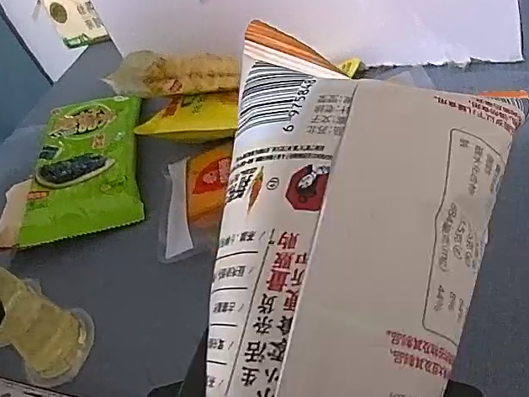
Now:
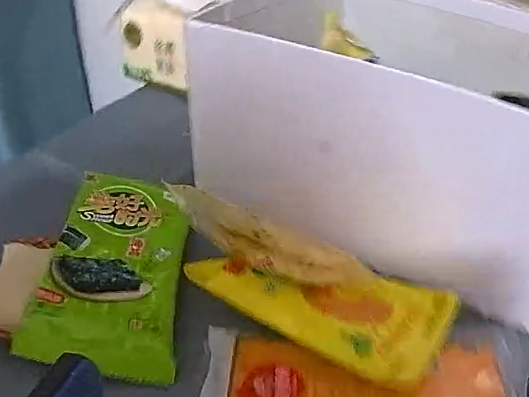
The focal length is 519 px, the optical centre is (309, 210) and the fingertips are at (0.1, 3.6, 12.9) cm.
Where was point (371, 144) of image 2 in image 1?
out of view
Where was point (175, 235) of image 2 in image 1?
[127, 120]
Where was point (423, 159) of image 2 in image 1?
out of view
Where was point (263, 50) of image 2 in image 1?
out of view
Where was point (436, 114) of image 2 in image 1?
out of view
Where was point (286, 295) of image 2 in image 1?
[207, 107]
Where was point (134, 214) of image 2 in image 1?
[94, 120]
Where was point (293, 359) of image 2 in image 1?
[229, 150]
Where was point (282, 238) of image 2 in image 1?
[176, 60]
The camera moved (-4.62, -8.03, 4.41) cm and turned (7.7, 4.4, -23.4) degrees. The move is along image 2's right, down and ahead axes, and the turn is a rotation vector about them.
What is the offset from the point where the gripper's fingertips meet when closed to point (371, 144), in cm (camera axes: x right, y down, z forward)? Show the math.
In image 1: out of view, so can't triangulate
Depth by eye: about 25.0 cm
Right of the camera = (x - centre x) * depth / focal length = (371 - 309) * 25.0 / 519 = 3.0 cm
Down from the camera = (y - centre y) * depth / focal length = (144 - 210) * 25.0 / 519 = -3.2 cm
Offset = (right, down, depth) - fingertips = (3.0, -3.2, 25.0) - (0.1, 3.6, 12.9) = (2.9, -6.8, 12.1) cm
Between the fingers? no
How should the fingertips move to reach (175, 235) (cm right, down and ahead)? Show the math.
In image 1: (127, 120)
Lens distortion: too large to triangulate
Depth by eye: about 28.4 cm
Right of the camera: about -7.5 cm
Down from the camera: about 1.5 cm
Offset = (right, down, depth) - fingertips = (-7.5, 1.5, 28.4) - (0.1, 3.6, 12.9) = (-7.6, -2.1, 15.5) cm
Between the fingers? no
